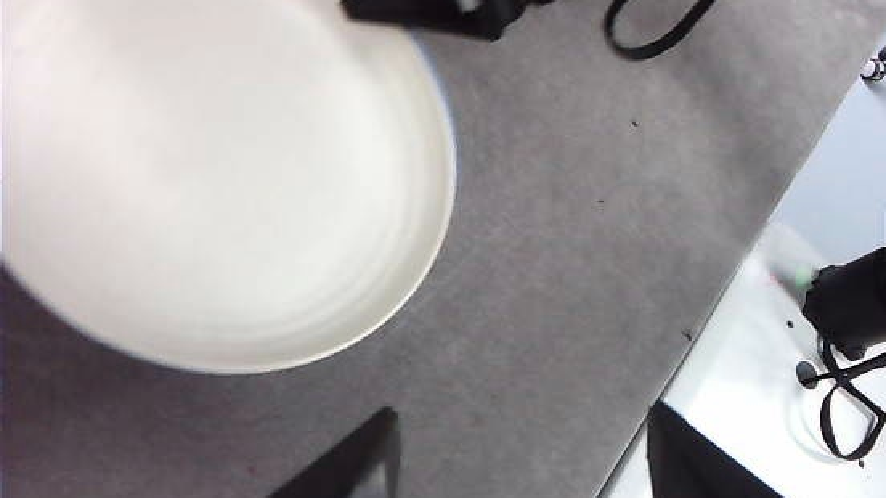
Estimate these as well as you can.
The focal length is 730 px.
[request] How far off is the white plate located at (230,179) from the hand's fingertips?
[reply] 0.249 m
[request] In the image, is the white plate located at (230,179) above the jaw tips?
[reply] yes
